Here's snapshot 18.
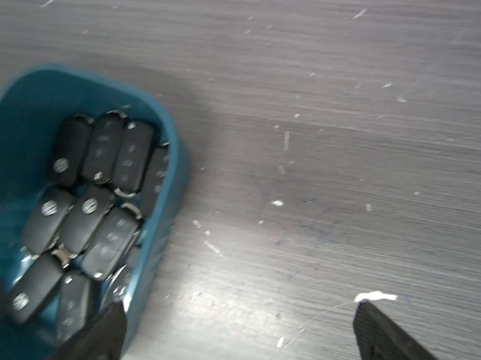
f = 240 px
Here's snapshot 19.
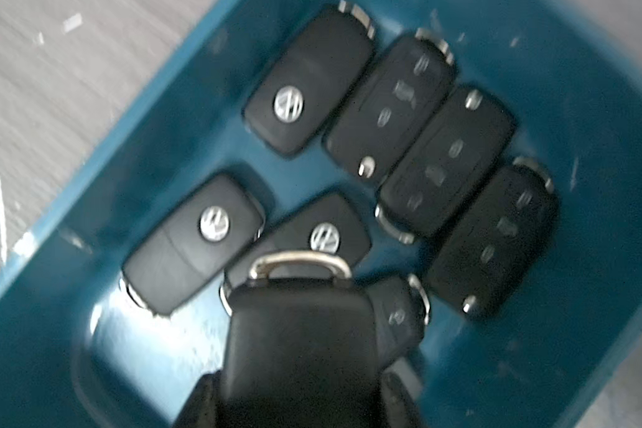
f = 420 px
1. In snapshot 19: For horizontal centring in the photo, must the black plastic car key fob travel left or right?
left
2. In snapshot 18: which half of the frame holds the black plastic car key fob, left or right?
left
